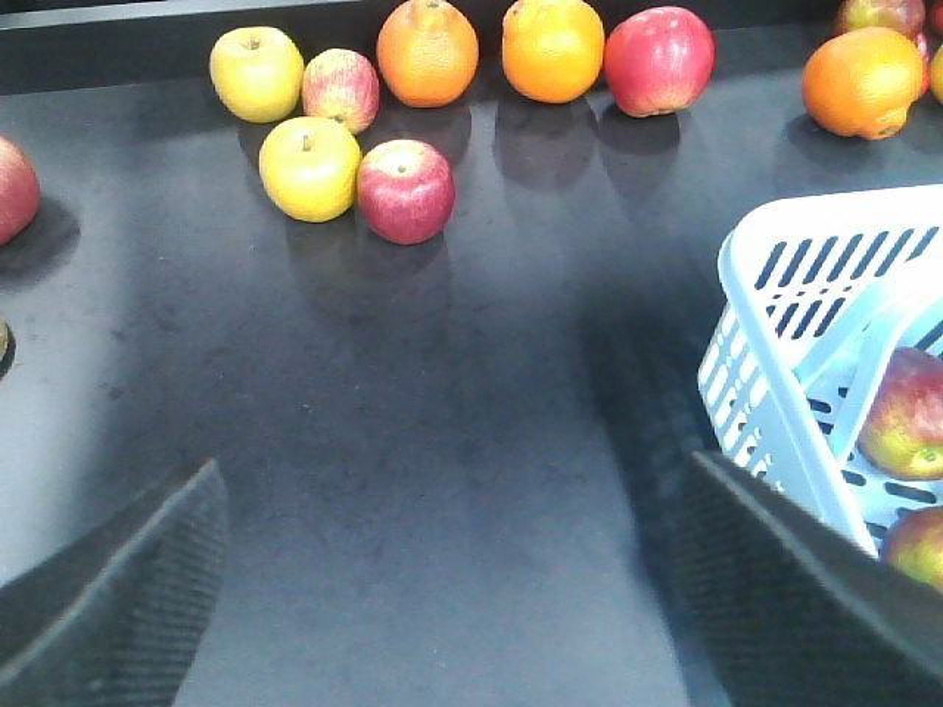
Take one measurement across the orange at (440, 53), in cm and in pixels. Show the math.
Real span ≈ 8.9 cm
Edges: (377, 53), (478, 53)
Apparent span = 478 - 377 = 101 px
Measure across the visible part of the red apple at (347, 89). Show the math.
Real span ≈ 6.5 cm
Edges: (305, 72), (377, 102)
Apparent span = √((377 - 305)² + (102 - 72)²) = 78 px
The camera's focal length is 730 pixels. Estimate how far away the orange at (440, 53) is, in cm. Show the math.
Depth = focal length · real span / apparent span = 730 · 8.9 / 101 = 64.3 cm
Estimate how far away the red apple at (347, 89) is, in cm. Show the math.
Depth = focal length · real span / apparent span = 730 · 6.5 / 78 = 60.8 cm
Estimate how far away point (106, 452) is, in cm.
48.5
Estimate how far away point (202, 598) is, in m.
0.11
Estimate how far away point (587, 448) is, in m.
0.49
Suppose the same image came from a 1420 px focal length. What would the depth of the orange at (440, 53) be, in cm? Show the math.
Depth = focal length · real span / apparent span = 1420 · 8.9 / 101 = 125.1 cm
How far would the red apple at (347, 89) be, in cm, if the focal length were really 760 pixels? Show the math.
Depth = focal length · real span / apparent span = 760 · 6.5 / 78 = 63.3 cm
